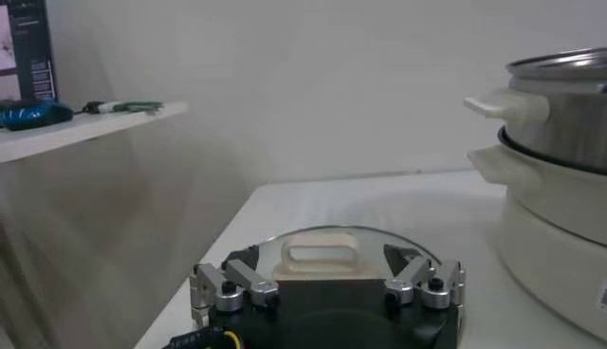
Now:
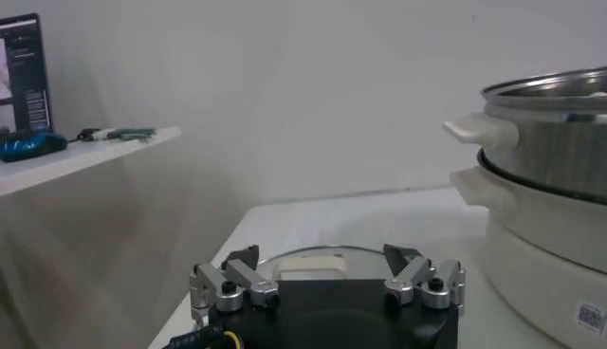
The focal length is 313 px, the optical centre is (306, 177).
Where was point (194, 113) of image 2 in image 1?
[202, 88]
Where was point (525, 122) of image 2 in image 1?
[556, 95]
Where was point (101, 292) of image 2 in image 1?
[107, 267]
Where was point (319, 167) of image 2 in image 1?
[327, 147]
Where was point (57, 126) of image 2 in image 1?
[62, 98]
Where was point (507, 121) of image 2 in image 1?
[536, 95]
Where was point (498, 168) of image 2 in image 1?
[522, 146]
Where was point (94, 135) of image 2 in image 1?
[100, 107]
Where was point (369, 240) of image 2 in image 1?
[380, 221]
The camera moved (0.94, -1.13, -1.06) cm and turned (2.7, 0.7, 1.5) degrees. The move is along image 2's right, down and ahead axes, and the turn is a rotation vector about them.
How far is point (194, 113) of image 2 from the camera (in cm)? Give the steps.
In image 1: (202, 88)
Lens distortion: small
Without the rotation = (202, 88) rotated by (-2.7, -0.7, -1.5) degrees = (197, 106)
Disparity in y = 106 - 113 = -7 px, too small to triangulate
Estimated depth: about 69.2 cm
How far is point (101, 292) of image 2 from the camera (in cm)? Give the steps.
In image 1: (107, 267)
Lens distortion: small
Without the rotation = (107, 267) rotated by (-2.7, -0.7, -1.5) degrees = (101, 289)
Disparity in y = 289 - 292 = -3 px, too small to triangulate
Estimated depth: about 89.1 cm
